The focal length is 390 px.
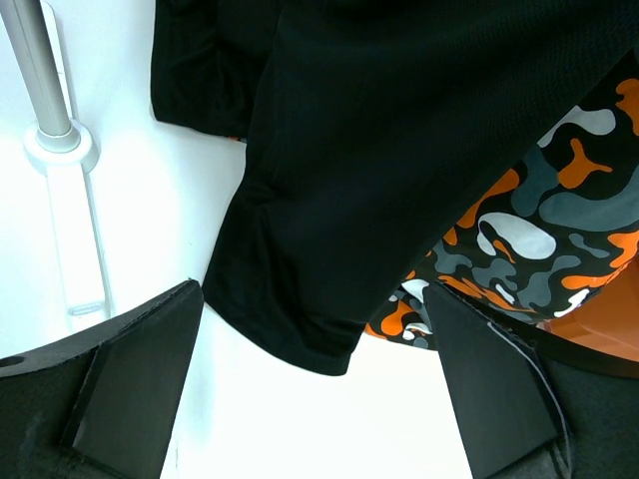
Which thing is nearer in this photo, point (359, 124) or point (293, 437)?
point (359, 124)

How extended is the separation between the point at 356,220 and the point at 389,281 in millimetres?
48

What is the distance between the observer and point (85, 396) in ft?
0.251

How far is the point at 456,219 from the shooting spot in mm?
196

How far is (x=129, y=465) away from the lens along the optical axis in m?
0.094

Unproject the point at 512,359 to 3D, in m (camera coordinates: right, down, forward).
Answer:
(0.043, 0.026, 0.087)

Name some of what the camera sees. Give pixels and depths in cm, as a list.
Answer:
- patterned shorts (559,220): 23.9 cm

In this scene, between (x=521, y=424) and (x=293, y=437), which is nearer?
(x=521, y=424)

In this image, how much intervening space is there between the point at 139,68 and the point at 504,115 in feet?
1.504

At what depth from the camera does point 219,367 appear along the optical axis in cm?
35.5

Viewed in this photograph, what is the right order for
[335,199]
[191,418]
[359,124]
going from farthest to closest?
1. [191,418]
2. [335,199]
3. [359,124]

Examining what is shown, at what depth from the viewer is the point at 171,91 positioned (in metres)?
0.461

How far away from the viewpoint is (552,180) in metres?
0.237

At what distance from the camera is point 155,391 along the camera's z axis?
108 mm

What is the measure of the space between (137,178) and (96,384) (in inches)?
14.59

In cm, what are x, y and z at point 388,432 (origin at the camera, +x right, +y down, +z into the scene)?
(6.7, 18.7, 38.1)

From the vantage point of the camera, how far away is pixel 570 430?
2.62 inches

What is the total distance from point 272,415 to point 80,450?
302 millimetres
